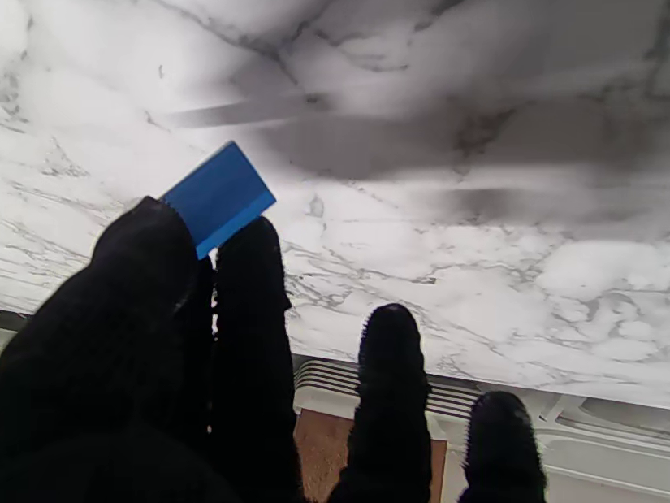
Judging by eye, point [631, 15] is 9 centimeters from the camera.
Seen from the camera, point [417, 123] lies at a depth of 12 centimeters.
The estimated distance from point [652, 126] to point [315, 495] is 54 centimeters.
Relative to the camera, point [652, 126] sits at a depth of 11 centimeters.
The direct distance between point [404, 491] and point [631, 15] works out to 11 centimeters.
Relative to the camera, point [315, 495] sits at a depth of 53 centimeters.
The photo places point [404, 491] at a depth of 12 centimeters.
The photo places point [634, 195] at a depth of 14 centimeters.
